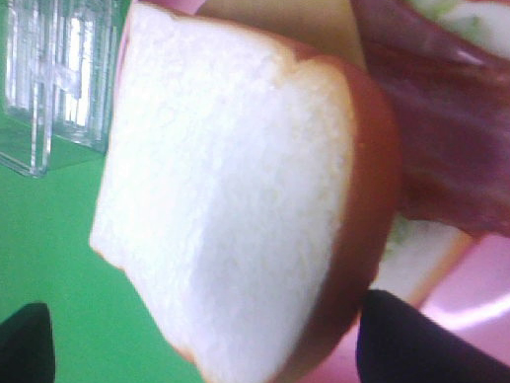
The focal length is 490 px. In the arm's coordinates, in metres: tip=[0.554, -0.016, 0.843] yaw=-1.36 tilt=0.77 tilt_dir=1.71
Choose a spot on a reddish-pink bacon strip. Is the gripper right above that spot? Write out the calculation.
Reddish-pink bacon strip: at (444, 134)
Spot straight below the gripper: (377, 227)
Error right in the image ≈ 0.029 m
Error up in the image ≈ 0.044 m
Image right, in the arm's axes = (cos(yaw), sin(yaw)) = (cos(-1.36), sin(-1.36)) = (0.209, -0.978)
Image up, in the arm's axes = (-sin(yaw), cos(yaw)) = (0.978, 0.209)
Move = error right × image right + error up × image up = 0.029 × (0.209, -0.978) + 0.044 × (0.978, 0.209) = (0.049, -0.019) m
Target = tip + move = (0.554, -0.016) + (0.049, -0.019) = (0.603, -0.035) m
Distance to move = √(0.049² + (-0.019)²) = 0.053 m
Lined up (within 0.02 m)? 0.053 ≥ 0.02, so no
